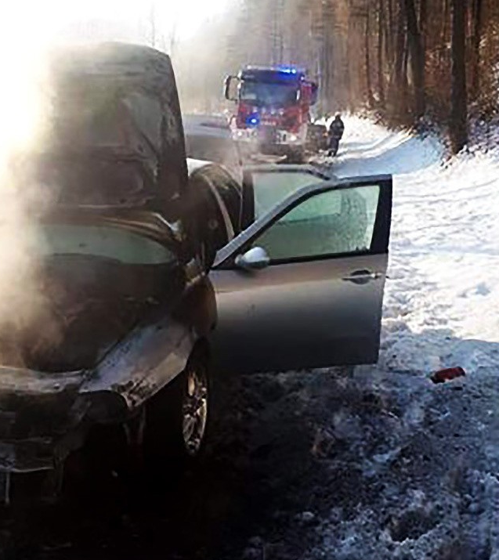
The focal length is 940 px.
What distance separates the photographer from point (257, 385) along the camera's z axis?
20.1ft

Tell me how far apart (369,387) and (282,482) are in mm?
1504

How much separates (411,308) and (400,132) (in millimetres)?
25113

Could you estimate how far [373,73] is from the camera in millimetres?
56034

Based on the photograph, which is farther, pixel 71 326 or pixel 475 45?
pixel 475 45

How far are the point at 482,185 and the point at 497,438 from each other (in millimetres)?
11350

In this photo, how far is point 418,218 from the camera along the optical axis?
1389 centimetres

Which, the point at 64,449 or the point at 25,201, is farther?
the point at 25,201

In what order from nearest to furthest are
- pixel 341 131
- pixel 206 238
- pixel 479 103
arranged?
pixel 206 238 → pixel 479 103 → pixel 341 131

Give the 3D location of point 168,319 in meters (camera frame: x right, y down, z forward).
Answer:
(-0.40, 0.19, 4.66)

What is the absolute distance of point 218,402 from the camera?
5.83m

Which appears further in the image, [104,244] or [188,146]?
[188,146]

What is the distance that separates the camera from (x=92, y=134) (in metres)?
5.95

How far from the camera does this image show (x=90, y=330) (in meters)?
4.37

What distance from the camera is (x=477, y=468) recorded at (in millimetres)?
4815

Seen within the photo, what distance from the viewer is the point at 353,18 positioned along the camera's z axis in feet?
183

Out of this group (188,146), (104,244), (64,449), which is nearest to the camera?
(64,449)

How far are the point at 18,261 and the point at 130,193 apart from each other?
1039 mm

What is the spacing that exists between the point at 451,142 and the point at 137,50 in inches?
598

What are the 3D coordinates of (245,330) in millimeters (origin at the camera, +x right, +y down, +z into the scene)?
(-23, 291, 5474)

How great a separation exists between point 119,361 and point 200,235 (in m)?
2.09

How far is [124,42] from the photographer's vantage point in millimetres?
6552

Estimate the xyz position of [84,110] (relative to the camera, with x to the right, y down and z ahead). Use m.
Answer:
(-1.07, -1.09, 6.08)
